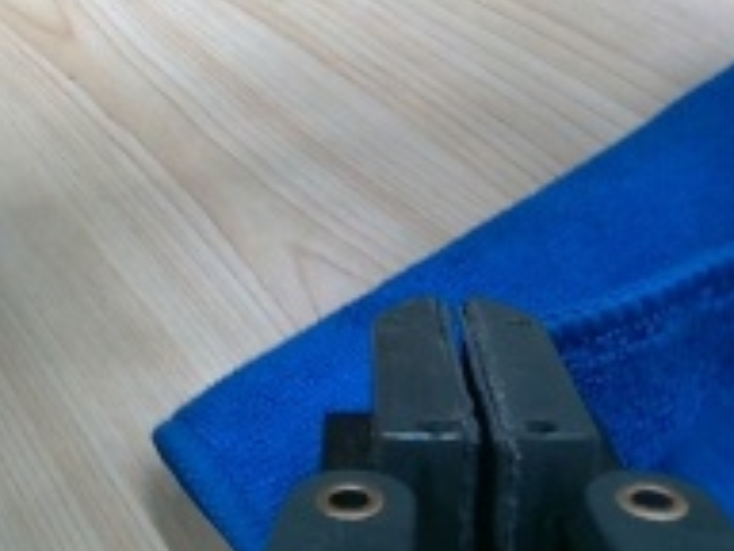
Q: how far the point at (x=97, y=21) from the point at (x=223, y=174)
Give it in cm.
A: 10.5cm
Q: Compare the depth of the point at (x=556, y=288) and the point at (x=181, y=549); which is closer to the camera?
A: the point at (x=181, y=549)
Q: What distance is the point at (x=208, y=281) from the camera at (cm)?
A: 20.8cm
